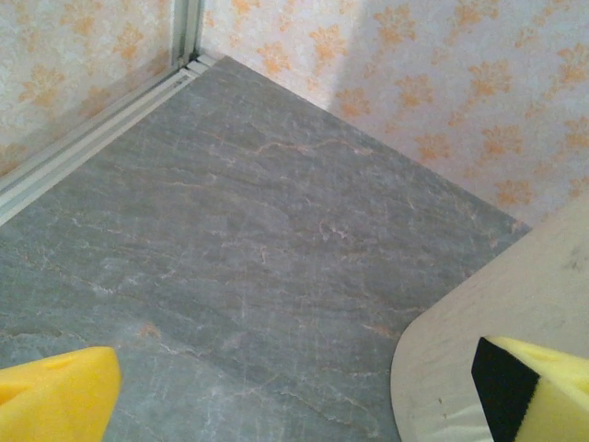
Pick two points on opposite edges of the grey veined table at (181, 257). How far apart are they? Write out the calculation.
Real size ≈ 39.7 cm
Edges: (55, 186), (389, 374)
Size in pixels = sqrt((389 - 55)^2 + (374 - 186)^2) = 383 px
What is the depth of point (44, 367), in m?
0.079
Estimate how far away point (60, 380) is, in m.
0.074
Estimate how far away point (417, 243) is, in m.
0.486
